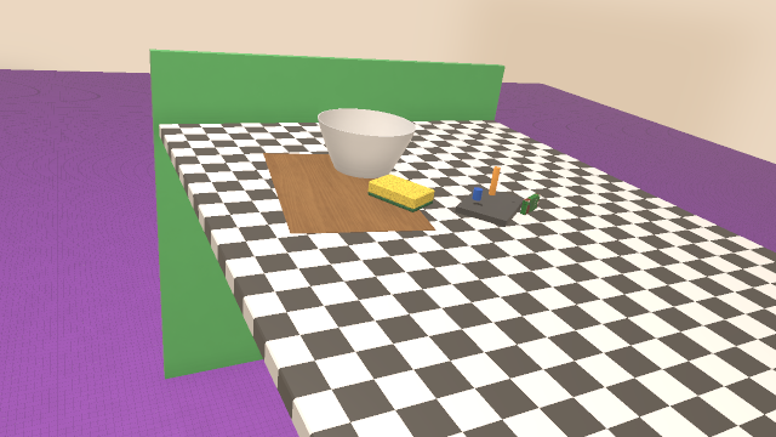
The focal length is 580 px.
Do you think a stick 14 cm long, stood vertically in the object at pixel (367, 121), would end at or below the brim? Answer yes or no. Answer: no
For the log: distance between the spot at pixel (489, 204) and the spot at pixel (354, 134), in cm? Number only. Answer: 28
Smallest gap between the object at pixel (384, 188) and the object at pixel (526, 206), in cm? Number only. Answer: 16
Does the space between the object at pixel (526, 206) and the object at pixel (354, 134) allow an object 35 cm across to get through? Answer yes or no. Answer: no
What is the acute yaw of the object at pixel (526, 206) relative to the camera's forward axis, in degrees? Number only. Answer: 34
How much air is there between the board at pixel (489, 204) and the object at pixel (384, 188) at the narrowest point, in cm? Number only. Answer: 5
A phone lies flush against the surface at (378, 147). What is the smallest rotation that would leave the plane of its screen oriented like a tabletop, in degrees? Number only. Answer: 70
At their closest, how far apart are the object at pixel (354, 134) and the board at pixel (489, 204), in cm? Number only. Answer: 16
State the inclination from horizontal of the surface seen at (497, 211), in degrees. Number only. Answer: 1
